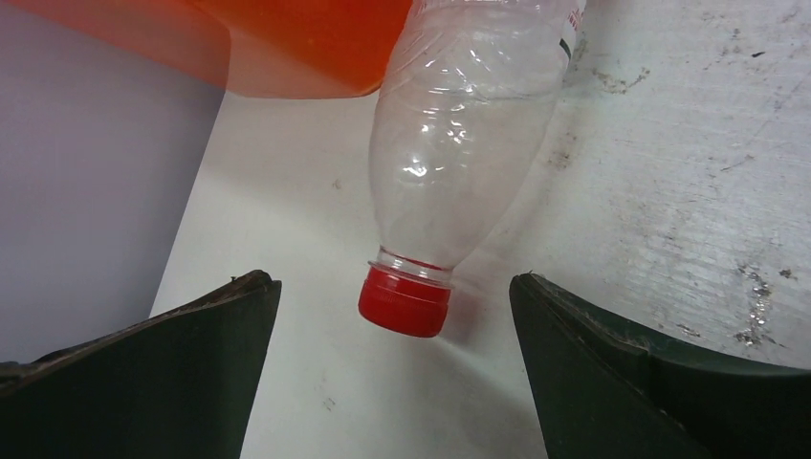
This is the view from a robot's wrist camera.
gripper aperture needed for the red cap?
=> Around 1.9 cm.
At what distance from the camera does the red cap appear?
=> Around 14.0 cm.
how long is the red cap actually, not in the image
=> Around 3.1 cm.
